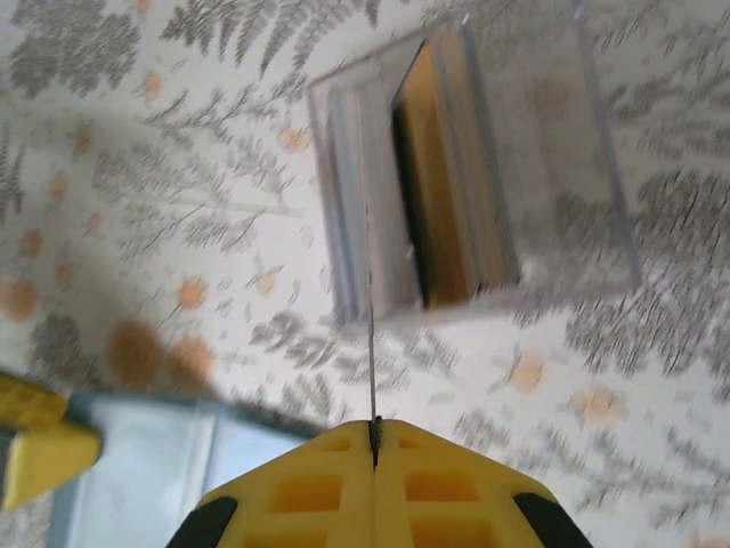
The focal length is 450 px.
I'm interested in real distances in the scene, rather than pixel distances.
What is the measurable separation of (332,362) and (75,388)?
0.177m

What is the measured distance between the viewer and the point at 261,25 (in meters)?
0.246

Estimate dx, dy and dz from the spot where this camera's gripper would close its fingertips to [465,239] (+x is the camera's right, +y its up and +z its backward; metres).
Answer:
(0.029, 0.046, -0.044)

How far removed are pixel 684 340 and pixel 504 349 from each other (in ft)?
0.222

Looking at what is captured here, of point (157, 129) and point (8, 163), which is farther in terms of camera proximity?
point (8, 163)

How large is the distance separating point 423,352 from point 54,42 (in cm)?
32.6

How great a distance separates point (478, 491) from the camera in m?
0.065

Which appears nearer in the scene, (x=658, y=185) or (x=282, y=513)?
(x=282, y=513)

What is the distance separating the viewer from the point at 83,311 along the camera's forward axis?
27.7 centimetres

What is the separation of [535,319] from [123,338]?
9.10 inches

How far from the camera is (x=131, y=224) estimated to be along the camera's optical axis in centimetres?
26.9

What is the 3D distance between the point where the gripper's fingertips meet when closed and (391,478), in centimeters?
2.7

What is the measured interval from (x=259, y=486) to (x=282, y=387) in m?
0.167

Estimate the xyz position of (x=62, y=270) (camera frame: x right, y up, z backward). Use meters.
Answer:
(-0.199, 0.002, -0.286)

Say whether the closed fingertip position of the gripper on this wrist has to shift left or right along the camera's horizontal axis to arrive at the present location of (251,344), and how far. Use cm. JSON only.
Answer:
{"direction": "left", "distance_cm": 6.3}

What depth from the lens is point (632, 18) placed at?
184 mm

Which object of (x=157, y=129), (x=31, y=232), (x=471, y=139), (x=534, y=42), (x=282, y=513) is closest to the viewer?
(x=282, y=513)

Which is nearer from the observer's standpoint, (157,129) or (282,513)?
(282,513)

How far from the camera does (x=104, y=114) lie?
0.927 feet

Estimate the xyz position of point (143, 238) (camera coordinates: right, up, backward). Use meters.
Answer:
(-0.135, 0.021, -0.265)

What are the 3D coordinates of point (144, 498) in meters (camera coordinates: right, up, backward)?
(-0.116, -0.117, -0.229)

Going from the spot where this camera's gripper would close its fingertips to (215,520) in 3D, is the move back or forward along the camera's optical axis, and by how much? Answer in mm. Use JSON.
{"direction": "back", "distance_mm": 36}

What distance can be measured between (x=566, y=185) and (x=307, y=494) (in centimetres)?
16.7

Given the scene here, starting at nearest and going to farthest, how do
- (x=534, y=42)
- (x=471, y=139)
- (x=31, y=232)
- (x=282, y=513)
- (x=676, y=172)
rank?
(x=282, y=513)
(x=471, y=139)
(x=676, y=172)
(x=534, y=42)
(x=31, y=232)

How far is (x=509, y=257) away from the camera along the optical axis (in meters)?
0.134

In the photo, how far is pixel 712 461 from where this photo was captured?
16.5 centimetres

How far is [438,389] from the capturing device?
20.1 centimetres
